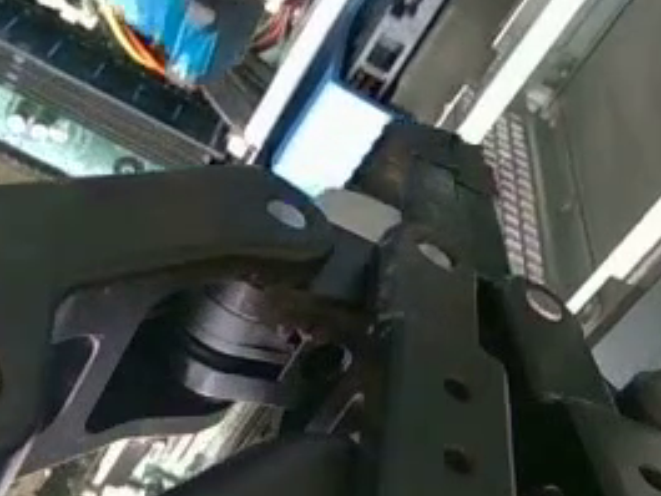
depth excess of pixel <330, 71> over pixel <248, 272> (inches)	4.0
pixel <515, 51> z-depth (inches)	7.8
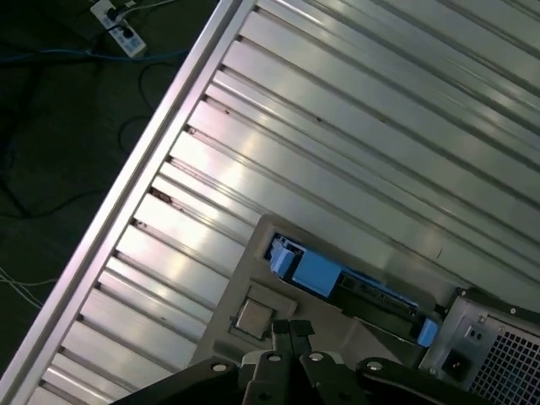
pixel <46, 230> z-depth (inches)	46.1
